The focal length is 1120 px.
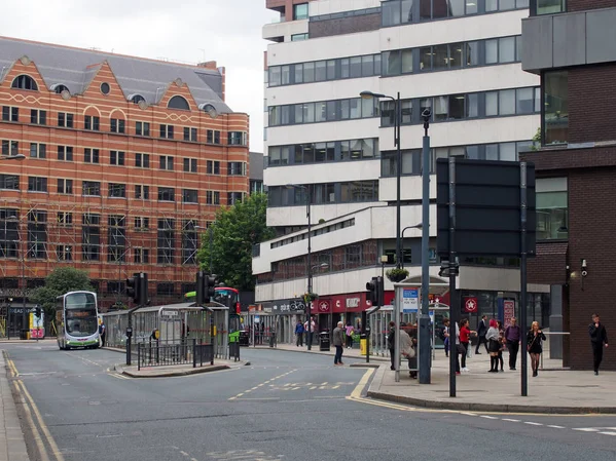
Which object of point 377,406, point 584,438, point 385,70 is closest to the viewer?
point 584,438

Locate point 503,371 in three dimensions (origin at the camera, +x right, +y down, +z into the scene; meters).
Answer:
(5.91, 4.26, 33.72)

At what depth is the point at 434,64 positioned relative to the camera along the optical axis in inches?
2773

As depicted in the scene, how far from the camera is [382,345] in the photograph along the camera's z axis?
164ft

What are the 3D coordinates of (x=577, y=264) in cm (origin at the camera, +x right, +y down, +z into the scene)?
(781, 98, 3234)

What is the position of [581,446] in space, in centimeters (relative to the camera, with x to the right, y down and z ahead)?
(341, 270, 1392)

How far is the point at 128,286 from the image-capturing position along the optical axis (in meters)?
39.3

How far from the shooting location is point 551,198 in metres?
33.1

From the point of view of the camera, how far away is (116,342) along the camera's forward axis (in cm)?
7382

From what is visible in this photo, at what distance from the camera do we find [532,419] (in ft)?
59.4

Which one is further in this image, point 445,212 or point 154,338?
point 154,338

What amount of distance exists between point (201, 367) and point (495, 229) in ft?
60.3

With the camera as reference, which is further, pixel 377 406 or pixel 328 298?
pixel 328 298

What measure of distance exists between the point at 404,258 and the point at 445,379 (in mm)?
40441

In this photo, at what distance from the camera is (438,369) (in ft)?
116

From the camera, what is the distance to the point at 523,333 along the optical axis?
21.2 metres

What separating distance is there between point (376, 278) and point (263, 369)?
512 centimetres

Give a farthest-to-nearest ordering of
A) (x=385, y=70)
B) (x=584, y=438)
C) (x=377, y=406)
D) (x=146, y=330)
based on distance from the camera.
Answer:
1. (x=385, y=70)
2. (x=146, y=330)
3. (x=377, y=406)
4. (x=584, y=438)

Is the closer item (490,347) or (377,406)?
(377,406)

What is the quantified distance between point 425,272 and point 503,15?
4346cm

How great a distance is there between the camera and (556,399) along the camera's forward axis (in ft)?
68.9

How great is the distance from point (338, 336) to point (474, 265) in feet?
82.5

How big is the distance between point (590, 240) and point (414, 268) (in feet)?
118
